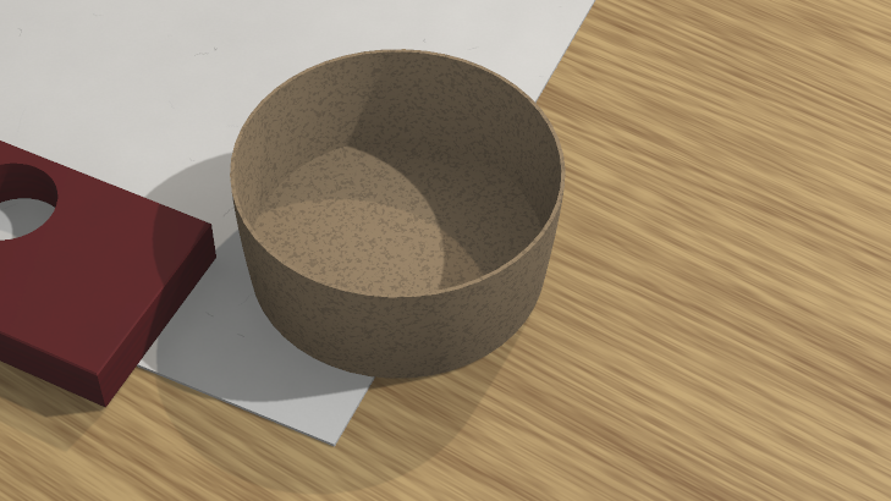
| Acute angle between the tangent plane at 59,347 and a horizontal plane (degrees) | 0° |
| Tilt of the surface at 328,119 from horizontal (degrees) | 86° |
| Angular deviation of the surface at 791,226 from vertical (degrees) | 90° |
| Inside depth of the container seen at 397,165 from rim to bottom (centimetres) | 3.8 cm |
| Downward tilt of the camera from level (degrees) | 51° |
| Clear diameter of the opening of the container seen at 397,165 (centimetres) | 9.8 cm |
